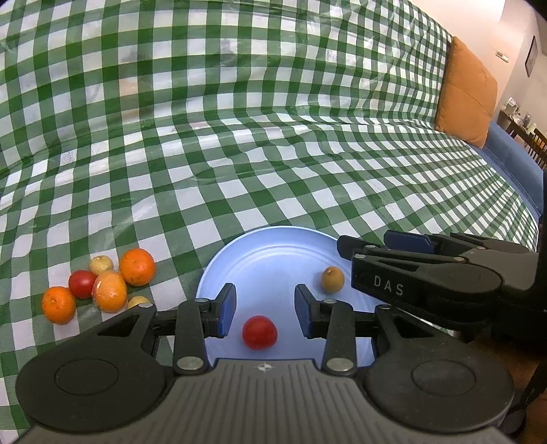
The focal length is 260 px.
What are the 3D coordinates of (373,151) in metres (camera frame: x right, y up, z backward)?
(0.232, 0.167, -0.505)

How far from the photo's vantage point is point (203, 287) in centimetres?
22.2

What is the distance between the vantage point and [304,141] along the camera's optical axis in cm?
44.3

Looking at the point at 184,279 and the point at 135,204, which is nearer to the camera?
the point at 184,279

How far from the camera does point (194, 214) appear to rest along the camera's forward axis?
0.299 metres

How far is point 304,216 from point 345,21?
484mm

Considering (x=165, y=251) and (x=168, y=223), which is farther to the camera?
(x=168, y=223)

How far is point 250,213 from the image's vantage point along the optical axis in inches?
12.49

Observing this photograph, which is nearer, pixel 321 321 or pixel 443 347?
pixel 443 347

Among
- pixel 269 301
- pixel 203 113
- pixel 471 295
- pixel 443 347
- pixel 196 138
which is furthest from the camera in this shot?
pixel 203 113

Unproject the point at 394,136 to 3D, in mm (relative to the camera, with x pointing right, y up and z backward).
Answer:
(339, 242, -586)

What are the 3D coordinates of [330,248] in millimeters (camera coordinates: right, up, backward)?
(73, -24, -286)

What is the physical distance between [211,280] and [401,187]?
37.8 centimetres

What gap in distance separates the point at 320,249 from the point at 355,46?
52.2 centimetres

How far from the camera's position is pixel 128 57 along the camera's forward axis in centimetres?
29.6

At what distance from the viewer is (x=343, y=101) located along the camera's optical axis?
0.558 m

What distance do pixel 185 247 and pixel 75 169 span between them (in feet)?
0.771

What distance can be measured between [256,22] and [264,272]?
443 millimetres

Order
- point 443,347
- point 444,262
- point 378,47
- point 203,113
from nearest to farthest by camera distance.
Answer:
1. point 443,347
2. point 444,262
3. point 203,113
4. point 378,47

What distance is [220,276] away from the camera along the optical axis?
0.793ft

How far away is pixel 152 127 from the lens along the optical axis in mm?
392

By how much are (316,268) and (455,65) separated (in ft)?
3.355

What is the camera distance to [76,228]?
0.808 ft
